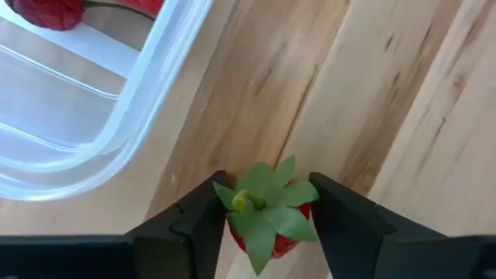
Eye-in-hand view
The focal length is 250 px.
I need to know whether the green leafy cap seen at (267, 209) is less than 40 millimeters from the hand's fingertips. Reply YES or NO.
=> YES
